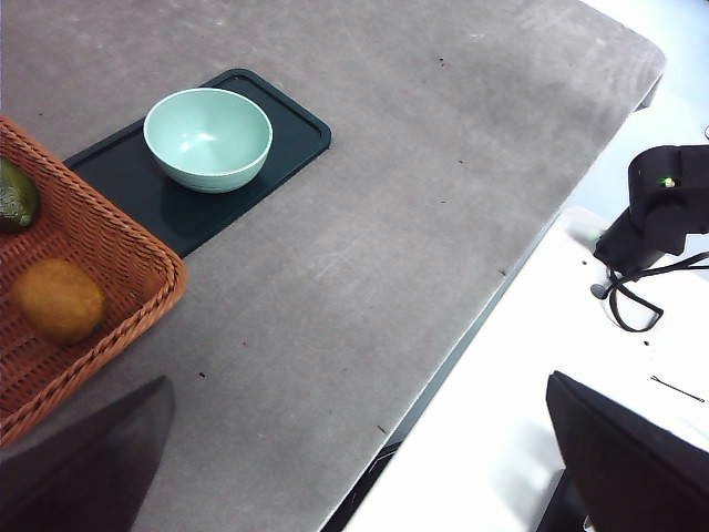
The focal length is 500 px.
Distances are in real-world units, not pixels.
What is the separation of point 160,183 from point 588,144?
0.54 m

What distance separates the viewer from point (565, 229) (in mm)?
582

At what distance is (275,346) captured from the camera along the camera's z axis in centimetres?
44.8

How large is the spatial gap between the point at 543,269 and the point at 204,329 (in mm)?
355

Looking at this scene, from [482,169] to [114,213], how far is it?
41.2 cm

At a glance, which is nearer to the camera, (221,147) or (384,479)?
(384,479)

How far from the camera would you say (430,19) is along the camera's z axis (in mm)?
771

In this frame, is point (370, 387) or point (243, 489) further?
point (370, 387)

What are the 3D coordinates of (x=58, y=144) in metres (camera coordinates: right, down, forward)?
(-0.316, -0.127, 0.525)

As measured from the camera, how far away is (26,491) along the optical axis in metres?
0.08

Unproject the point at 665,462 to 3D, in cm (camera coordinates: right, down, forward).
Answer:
(4.8, 3.1, 8.1)

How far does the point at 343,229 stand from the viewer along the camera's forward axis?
0.53 meters

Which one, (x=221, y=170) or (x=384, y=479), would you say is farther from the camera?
(x=221, y=170)

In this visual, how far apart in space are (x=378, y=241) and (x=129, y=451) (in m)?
0.44

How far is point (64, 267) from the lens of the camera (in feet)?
1.30

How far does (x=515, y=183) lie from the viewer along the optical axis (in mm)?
615

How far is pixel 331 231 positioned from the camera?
0.53 m

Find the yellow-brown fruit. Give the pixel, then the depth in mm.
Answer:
(59, 300), 377 mm
